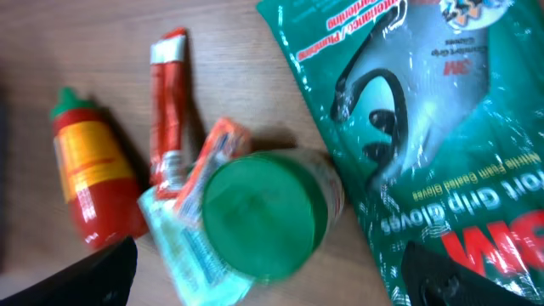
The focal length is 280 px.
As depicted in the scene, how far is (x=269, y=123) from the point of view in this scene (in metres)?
0.229

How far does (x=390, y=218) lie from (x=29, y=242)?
48.8cm

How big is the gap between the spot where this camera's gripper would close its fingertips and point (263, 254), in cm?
5.0

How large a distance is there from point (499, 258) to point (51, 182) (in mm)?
474

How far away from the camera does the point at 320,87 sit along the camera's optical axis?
0.196 meters

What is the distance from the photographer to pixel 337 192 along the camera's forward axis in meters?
0.177

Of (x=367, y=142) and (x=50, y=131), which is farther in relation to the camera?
(x=50, y=131)

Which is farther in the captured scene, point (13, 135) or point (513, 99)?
point (13, 135)

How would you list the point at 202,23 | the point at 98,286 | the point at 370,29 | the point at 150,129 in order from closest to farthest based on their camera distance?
the point at 98,286 → the point at 370,29 → the point at 202,23 → the point at 150,129

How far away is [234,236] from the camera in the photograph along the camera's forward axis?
0.149 metres

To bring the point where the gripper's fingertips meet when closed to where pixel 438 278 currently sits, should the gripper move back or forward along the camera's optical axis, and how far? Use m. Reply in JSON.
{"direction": "back", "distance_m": 0.020}

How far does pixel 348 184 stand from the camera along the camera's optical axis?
0.192 m

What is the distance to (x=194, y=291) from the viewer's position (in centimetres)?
23.1

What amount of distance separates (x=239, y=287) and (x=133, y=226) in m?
0.117

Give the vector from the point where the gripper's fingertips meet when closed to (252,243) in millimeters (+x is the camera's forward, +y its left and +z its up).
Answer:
(49, 9, -13)

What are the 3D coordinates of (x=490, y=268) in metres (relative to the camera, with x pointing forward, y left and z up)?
(0.157, -0.127, -0.067)

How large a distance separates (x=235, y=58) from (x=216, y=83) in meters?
0.028

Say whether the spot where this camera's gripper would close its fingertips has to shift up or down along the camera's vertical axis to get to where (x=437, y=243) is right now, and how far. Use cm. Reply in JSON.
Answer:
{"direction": "down", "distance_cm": 2.1}

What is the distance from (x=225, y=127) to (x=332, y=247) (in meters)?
0.122

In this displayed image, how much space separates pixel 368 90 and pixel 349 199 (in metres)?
0.076

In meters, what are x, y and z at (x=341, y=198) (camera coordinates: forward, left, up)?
(0.186, -0.049, -0.031)

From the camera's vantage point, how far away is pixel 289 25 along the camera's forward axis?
20.4 cm

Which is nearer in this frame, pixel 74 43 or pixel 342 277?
pixel 342 277

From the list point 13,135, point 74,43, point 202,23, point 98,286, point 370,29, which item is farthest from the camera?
point 13,135

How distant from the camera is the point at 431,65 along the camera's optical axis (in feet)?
0.539

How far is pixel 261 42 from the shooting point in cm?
22.9

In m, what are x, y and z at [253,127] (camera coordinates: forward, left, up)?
(0.235, 0.013, 0.021)
